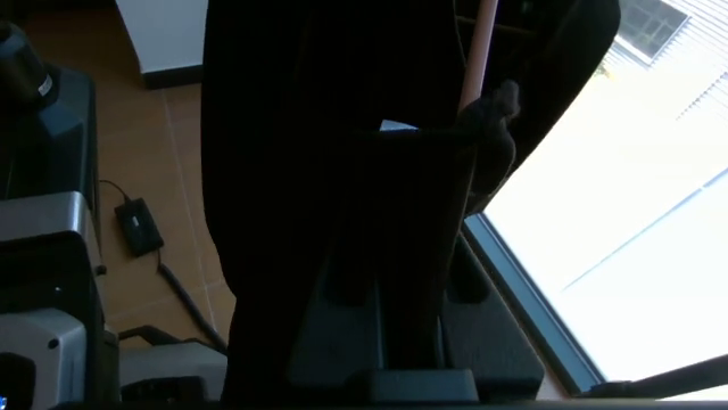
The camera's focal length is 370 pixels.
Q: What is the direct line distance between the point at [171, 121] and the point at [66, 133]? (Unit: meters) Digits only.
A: 1.30
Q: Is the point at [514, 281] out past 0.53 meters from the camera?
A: Yes.
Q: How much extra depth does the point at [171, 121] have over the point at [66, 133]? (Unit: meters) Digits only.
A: 1.17
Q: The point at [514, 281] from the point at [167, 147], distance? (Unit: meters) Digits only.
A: 1.44
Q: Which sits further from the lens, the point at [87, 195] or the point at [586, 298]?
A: point at [586, 298]
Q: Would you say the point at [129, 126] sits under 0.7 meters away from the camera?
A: No.
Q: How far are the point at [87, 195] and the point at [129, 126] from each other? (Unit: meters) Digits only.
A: 1.37
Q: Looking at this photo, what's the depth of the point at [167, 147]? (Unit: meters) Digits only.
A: 1.49
